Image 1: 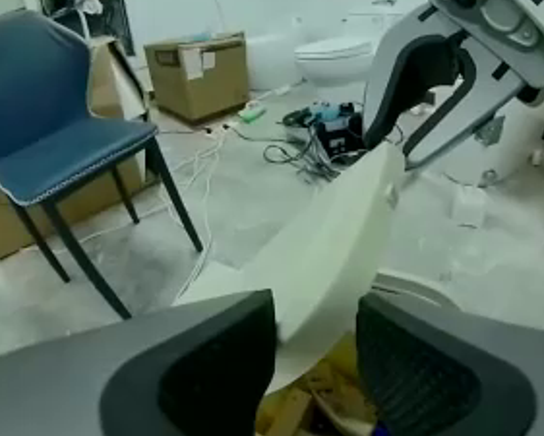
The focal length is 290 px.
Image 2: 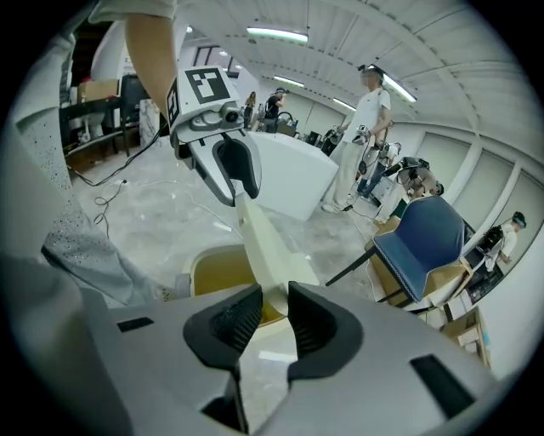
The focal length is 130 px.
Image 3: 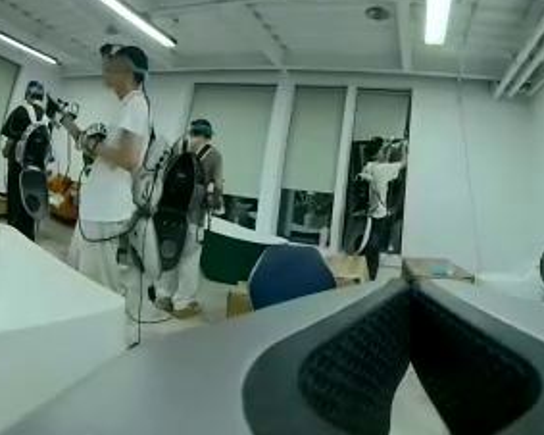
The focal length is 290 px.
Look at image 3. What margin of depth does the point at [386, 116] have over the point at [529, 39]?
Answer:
Approximately 6.3 feet.
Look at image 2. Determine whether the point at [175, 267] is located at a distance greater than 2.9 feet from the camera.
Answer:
no
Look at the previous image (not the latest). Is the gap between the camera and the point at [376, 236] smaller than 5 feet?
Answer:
yes
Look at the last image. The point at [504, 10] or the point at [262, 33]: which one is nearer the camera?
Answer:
The point at [504, 10] is nearer the lens.
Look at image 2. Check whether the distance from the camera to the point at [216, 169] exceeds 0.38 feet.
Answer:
yes
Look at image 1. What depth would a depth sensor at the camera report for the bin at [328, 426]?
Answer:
Approximately 1.7 feet.
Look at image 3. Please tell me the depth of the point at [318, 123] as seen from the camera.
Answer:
It's roughly 12.4 feet from the lens.
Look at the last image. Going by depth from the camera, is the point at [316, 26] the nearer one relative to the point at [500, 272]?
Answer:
no
